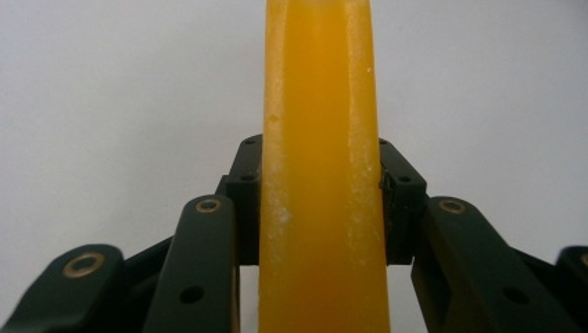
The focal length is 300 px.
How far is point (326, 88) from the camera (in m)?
0.089
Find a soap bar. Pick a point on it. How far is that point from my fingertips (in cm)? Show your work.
Where the fingertips would meet: at (307, 153), depth ≈ 10.8 cm
Soap bar: at (323, 294), depth ≈ 7.3 cm
Ahead = object depth − fingertip depth = 7.3 − 10.8 = -3.5 cm
Right of the fingertips ≈ 0.2 cm
Down from the fingertips ≈ 3.6 cm
Straight-line distance = √(ahead² + right² + down²) = √((-3.5)² + 0.2² + 3.6²) = 5.0 cm
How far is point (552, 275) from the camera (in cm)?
6.3
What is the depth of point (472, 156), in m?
0.181
